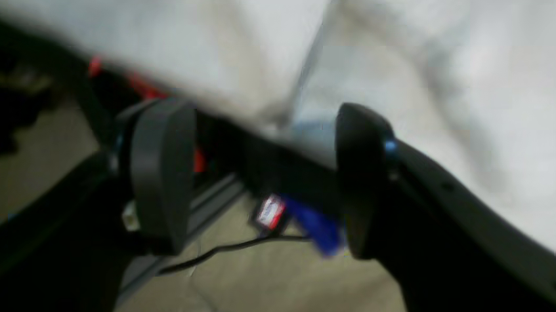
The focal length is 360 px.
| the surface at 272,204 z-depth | 0.177 m |
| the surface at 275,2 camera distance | 0.141 m |
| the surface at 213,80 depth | 0.158 m |
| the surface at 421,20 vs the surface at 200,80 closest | The surface at 421,20 |
